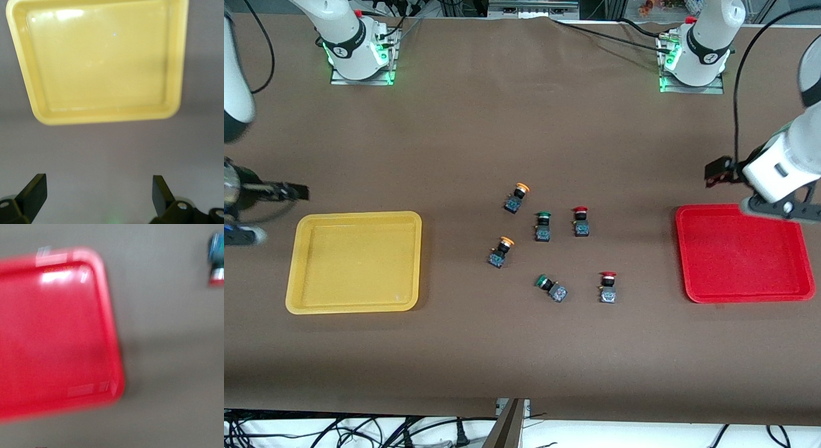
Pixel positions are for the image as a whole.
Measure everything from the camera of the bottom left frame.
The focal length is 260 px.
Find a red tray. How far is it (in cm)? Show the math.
Pixel: (19, 334)
Endpoints: (6, 259), (30, 415)
Size in pixels = sqrt((30 - 6)^2 + (415 - 259)^2) = 158 px
Physical size ≈ 27.0 cm
Depth = focal length * physical size / size in pixels = 260 * 27.0 / 158 = 44.4 cm
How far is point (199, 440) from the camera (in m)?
0.53
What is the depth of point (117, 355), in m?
0.45
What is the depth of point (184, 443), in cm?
53.1
